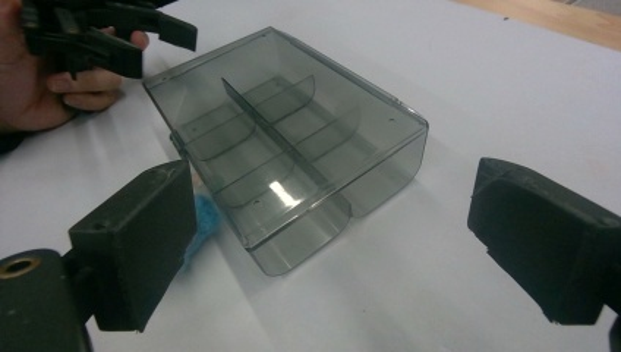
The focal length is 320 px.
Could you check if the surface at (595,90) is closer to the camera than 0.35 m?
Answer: Yep
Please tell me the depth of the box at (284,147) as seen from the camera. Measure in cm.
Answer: About 24.6 cm
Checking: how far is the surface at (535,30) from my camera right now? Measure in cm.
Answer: About 30.6 cm
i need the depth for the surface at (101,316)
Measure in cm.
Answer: About 6.6 cm
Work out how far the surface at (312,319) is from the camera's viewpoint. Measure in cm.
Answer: About 17.0 cm
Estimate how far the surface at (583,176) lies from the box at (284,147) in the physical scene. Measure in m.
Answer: About 0.199 m
